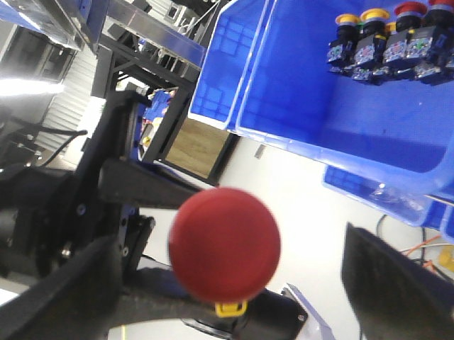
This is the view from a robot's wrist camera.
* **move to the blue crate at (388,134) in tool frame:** 22.3 centimeters to the right, then 6.7 centimeters down, then 37.9 centimeters forward.
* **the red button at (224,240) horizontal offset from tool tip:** 0.3 centimeters to the left.
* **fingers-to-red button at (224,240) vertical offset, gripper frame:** 0.9 centimeters up.
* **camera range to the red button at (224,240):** 11.0 centimeters.
